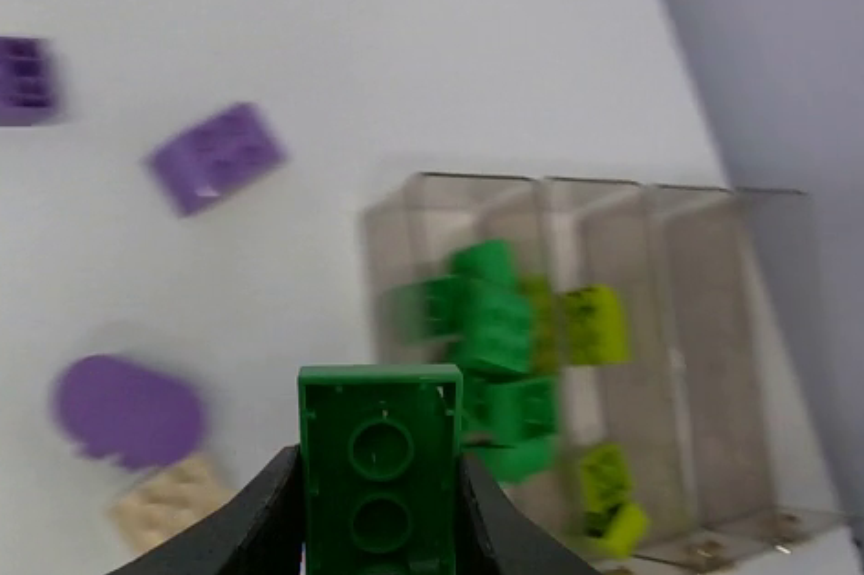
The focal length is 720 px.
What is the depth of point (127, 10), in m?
0.334
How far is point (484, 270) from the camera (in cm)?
37.7
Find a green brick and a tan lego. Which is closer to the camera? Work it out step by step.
Green brick: at (381, 425), depth ≈ 12.9 cm
Tan lego: at (185, 491), depth ≈ 31.3 cm
Compare the depths: 12.9 < 31.3
Answer: green brick
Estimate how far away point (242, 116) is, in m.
0.349
